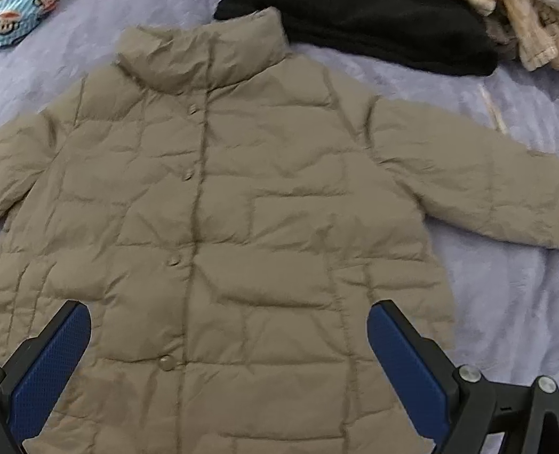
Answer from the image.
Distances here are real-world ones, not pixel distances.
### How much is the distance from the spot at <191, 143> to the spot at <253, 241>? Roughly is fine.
I get 145 mm.

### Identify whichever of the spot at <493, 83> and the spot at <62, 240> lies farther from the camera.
The spot at <493, 83> is the farther one.

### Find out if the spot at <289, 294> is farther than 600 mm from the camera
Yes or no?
No

